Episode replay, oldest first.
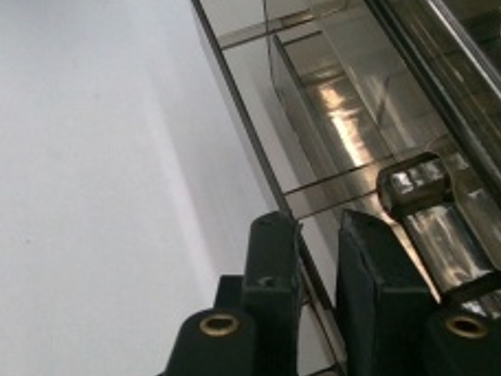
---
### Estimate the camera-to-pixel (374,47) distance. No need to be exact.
4 in.

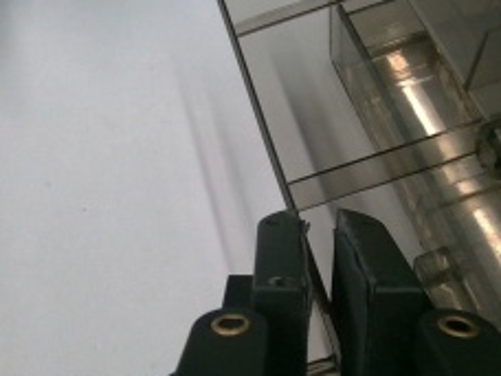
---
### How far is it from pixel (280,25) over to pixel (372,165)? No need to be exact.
3 in.

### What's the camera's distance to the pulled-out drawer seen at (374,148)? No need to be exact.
7 in.

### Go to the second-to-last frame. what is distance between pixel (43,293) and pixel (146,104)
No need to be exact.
4 in.

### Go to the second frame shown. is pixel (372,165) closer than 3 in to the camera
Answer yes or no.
No.

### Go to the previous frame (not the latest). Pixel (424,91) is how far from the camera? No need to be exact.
3 in.

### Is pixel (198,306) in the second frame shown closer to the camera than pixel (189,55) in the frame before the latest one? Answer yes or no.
Yes.

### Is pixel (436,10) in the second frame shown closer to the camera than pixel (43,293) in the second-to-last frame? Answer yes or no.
Yes.

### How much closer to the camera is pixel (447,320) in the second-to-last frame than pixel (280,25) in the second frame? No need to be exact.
6 in.

